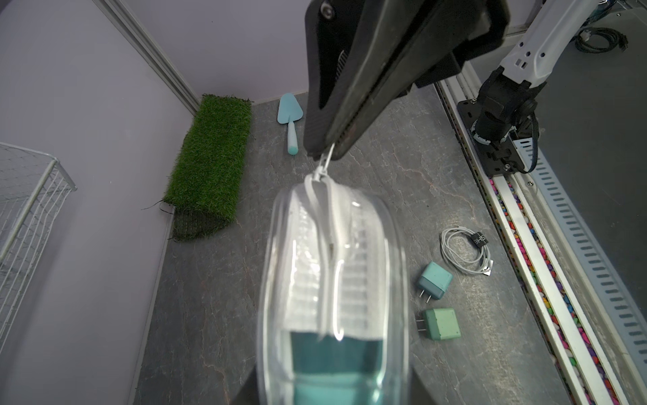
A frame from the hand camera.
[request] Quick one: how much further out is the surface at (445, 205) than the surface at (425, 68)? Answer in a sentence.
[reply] How much farther the surface at (445, 205) is than the surface at (425, 68) from the camera: 37.2 cm.
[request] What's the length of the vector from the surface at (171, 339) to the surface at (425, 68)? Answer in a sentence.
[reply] The distance separating the surface at (171, 339) and the surface at (425, 68) is roughly 58.4 cm.
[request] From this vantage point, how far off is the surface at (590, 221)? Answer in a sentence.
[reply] The distance between the lens and the surface at (590, 221) is 40.3 cm.
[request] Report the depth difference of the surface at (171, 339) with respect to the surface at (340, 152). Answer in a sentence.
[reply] The surface at (171, 339) is more remote from the camera than the surface at (340, 152) by 33.8 cm.
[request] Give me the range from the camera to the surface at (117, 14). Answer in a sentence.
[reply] Along the camera's viewing axis, the surface at (117, 14) is 51.0 cm out.
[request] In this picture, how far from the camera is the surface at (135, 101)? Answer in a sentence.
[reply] In camera coordinates, the surface at (135, 101) has a depth of 54.1 cm.
